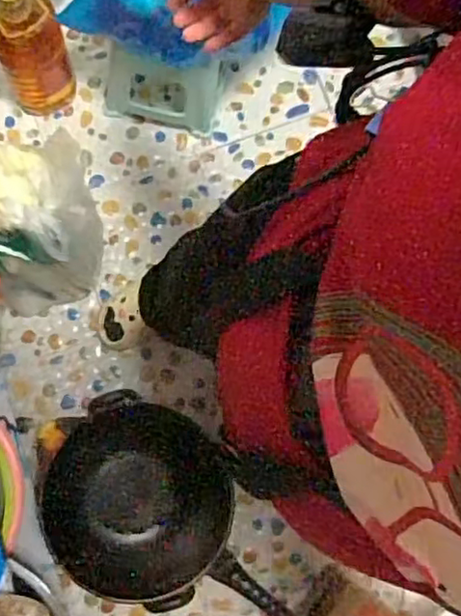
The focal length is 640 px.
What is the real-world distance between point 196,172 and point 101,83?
0.29m

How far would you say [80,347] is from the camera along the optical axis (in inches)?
50.80

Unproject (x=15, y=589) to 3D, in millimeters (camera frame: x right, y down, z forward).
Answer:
(-308, 405, 870)

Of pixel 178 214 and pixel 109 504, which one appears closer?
pixel 109 504

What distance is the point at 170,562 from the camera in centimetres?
109.6

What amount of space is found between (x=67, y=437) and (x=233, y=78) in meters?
0.83

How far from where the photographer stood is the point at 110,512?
3.536ft

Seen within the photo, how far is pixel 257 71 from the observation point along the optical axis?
1379 millimetres

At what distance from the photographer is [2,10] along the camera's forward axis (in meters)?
1.04

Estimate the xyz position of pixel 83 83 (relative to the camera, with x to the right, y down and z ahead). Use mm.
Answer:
(-319, -484, 1348)

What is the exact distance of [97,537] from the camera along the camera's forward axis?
1.06 m

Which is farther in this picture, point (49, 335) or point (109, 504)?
point (49, 335)

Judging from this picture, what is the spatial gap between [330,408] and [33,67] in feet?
3.71

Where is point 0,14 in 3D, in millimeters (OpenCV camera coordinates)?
(-391, -498, 1043)

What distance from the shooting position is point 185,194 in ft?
4.41

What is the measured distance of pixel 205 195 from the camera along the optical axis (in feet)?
4.43

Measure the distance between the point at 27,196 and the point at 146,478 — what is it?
53.0 centimetres

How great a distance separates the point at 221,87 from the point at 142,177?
25.7 cm

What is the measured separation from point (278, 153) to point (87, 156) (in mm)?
401

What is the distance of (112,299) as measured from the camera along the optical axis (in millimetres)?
1270
